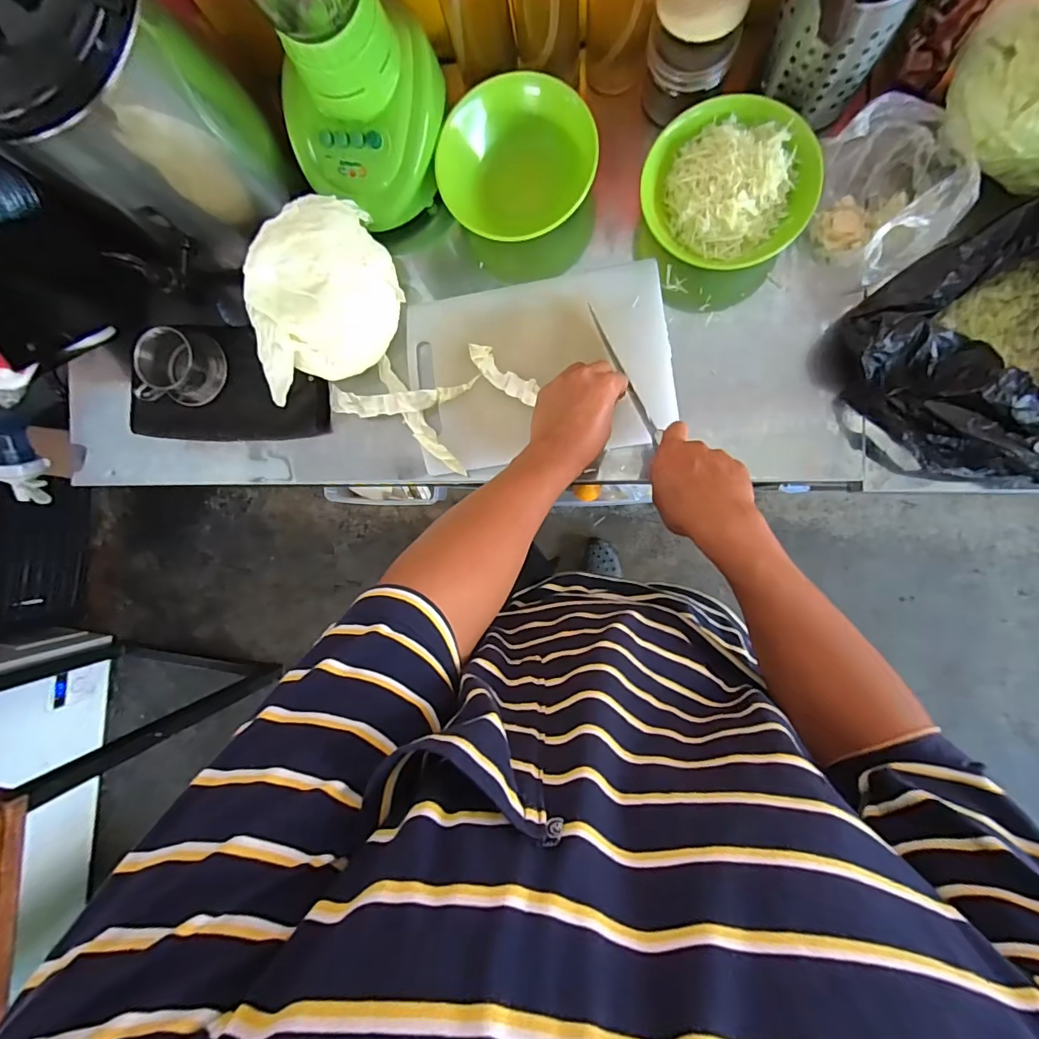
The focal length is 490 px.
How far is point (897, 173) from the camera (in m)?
0.440
